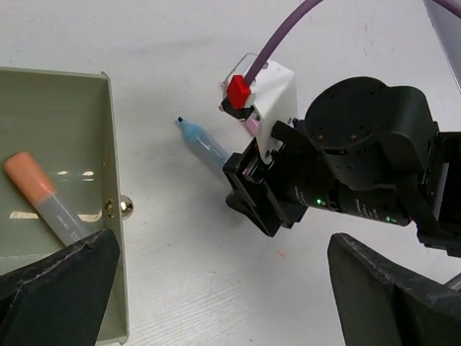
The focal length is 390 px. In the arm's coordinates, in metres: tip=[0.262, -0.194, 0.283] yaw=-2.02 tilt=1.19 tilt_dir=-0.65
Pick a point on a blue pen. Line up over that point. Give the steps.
Blue pen: pixel (199, 140)
Spot straight below the gripper: (111, 275)
Gap right in the image ≈ 0.080 m
Gap up in the image ≈ 0.150 m
Image right, in the arm's axes = (cos(yaw), sin(yaw)) = (cos(-2.02), sin(-2.02)) = (-0.434, -0.901)
Image up, in the arm's axes = (-sin(yaw), cos(yaw)) = (0.901, -0.434)
Move = gap right * image right + gap up * image up = 0.080 * (-0.434, -0.901) + 0.150 * (0.901, -0.434) = (0.100, -0.137) m
Target = tip + move = (0.262, -0.194) + (0.100, -0.137) = (0.362, -0.331) m
Distance to move = sqrt(0.100^2 + (-0.137)^2) = 0.170 m
Lined up before moving (within 0.02 m)? 0.170 >= 0.02, so no
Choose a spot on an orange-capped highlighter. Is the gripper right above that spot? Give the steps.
Orange-capped highlighter: pixel (21, 167)
Spot straight below the gripper: (111, 275)
Gap right in the image ≈ -0.089 m
Gap up in the image ≈ 0.085 m
Image right, in the arm's axes = (cos(yaw), sin(yaw)) = (cos(-2.02), sin(-2.02)) = (-0.434, -0.901)
Image up, in the arm's axes = (-sin(yaw), cos(yaw)) = (0.901, -0.434)
Move = gap right * image right + gap up * image up = -0.089 * (-0.434, -0.901) + 0.085 * (0.901, -0.434) = (0.115, 0.043) m
Target = tip + move = (0.262, -0.194) + (0.115, 0.043) = (0.377, -0.151) m
Distance to move = sqrt(0.115^2 + 0.043^2) = 0.123 m
Lined up (within 0.02 m)? 0.123 >= 0.02, so no
